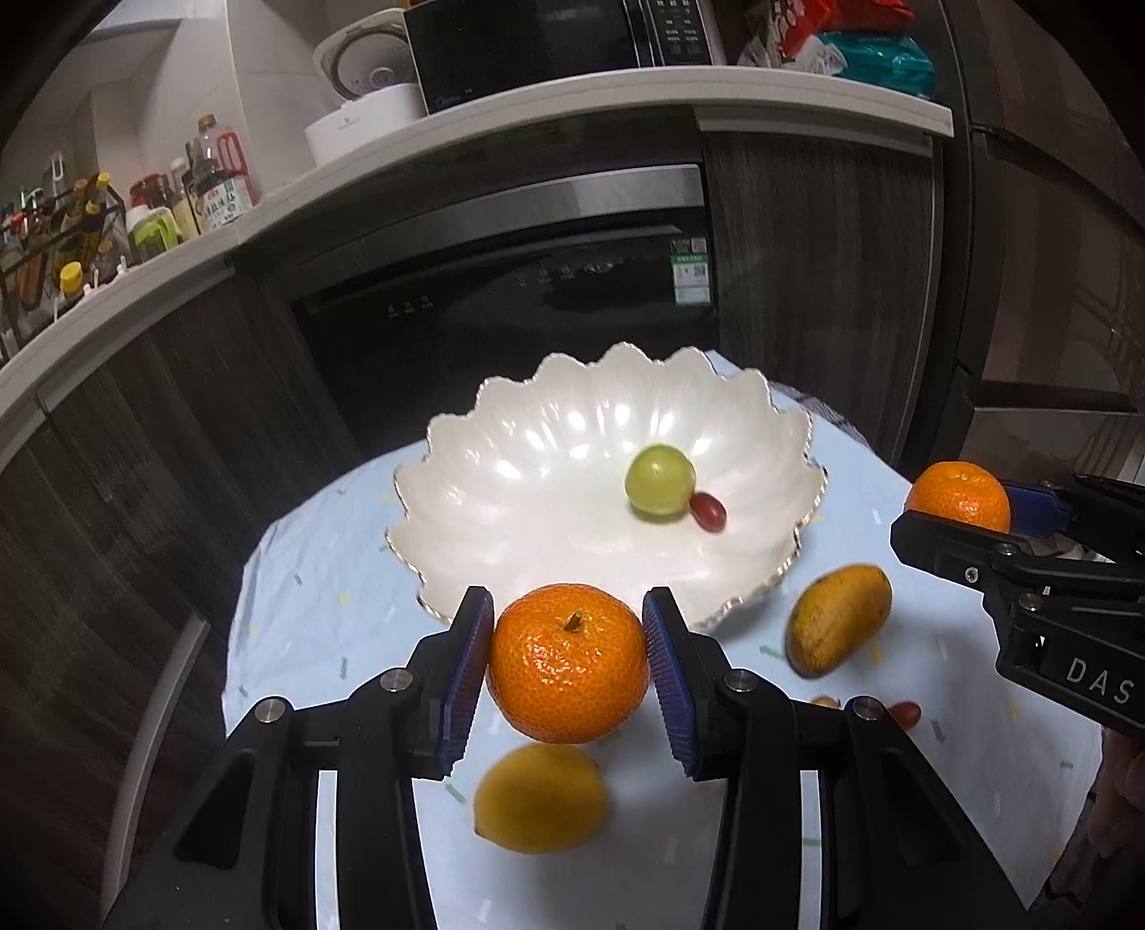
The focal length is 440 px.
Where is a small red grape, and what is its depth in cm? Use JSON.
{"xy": [708, 512], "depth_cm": 28.5}
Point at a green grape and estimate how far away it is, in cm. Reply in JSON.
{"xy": [659, 479], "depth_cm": 28.3}
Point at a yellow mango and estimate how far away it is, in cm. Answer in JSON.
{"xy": [837, 619], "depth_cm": 19.4}
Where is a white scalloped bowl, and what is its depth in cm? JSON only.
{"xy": [500, 493], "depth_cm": 34.8}
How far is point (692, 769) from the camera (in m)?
0.067
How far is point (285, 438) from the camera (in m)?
0.585
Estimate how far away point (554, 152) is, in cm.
38.2
